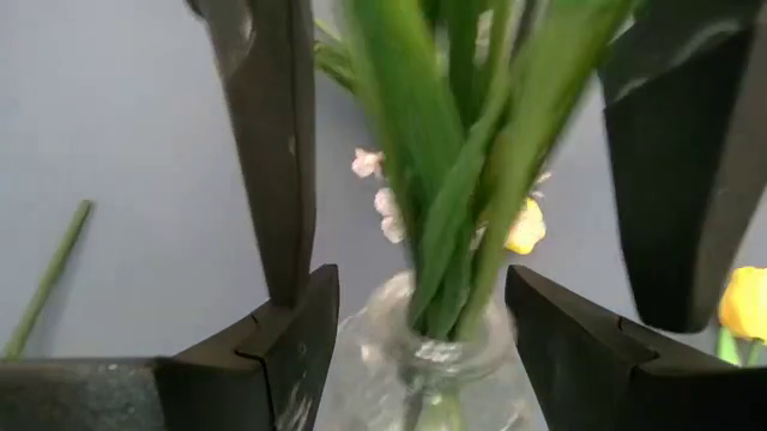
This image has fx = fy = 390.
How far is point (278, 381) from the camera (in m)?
0.063
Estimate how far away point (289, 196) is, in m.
0.073
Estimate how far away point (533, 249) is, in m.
0.253
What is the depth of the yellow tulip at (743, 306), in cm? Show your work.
True span ≈ 4.3 cm
Endpoints: (743, 267), (743, 338)
Span in pixels = 338 − 267 = 71 px
Depth = focal length × true span ÷ span in pixels = 390 × 4.3 ÷ 71 = 23.6 cm
